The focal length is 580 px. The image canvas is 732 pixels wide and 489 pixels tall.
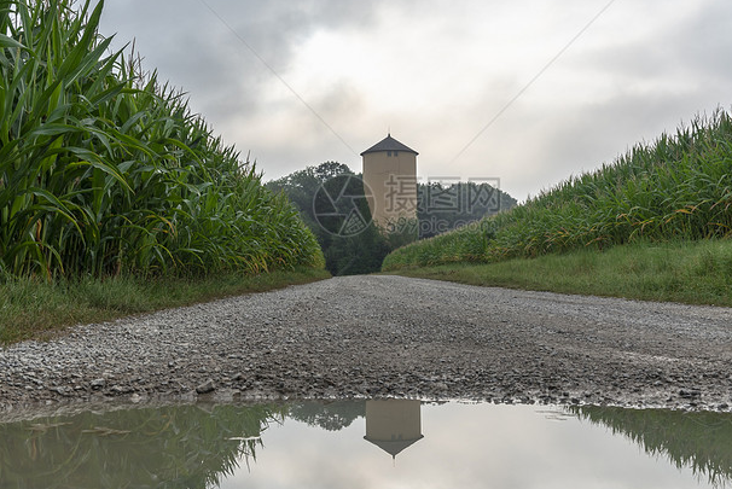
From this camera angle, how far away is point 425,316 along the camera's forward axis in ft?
12.8

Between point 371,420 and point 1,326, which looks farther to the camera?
point 1,326

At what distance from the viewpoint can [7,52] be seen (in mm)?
3154

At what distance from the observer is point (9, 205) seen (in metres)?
2.99

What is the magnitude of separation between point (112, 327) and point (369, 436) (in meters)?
2.11

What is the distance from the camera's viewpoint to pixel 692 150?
8842mm

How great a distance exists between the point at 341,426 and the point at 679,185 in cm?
804

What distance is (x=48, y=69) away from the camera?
3159 millimetres

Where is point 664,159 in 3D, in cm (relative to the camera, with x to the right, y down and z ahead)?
(562, -158, 1049)

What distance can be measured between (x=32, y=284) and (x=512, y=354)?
2390 mm

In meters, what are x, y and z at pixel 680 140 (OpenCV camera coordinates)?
(5.77, -1.90, 10.19)

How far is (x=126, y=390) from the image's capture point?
69.5 inches

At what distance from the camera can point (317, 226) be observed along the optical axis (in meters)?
48.6

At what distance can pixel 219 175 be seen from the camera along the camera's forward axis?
7728 millimetres

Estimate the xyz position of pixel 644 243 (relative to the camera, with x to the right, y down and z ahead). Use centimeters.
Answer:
(420, -2, 851)

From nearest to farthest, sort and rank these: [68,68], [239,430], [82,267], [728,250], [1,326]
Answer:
[239,430], [1,326], [68,68], [82,267], [728,250]

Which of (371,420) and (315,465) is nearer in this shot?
(315,465)

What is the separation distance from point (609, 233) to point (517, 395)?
920 cm

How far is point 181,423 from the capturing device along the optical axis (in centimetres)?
148

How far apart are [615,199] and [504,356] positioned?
8205 millimetres

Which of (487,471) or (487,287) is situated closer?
(487,471)

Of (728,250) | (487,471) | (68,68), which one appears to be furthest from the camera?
(728,250)

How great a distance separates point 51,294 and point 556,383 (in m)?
2.54
